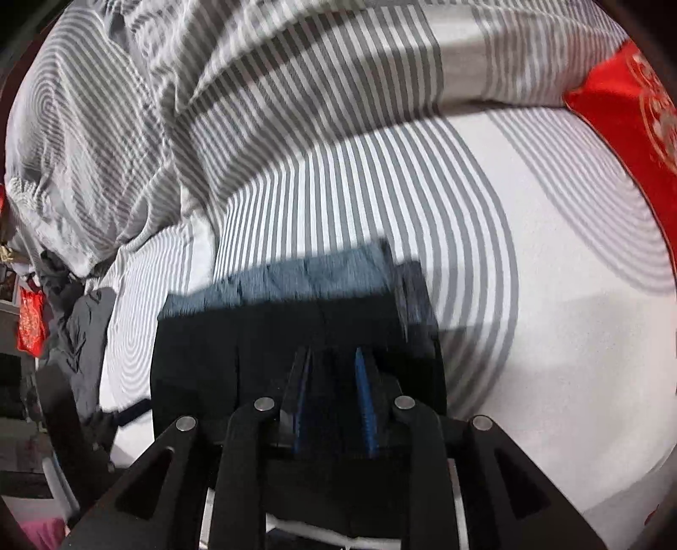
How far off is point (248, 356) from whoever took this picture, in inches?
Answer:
6.3
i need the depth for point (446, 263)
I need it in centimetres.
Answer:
19.5
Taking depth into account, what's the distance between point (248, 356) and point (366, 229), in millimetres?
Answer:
152
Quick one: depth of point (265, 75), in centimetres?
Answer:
20.0
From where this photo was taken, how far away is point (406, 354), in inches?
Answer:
5.0
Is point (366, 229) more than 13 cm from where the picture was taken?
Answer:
yes
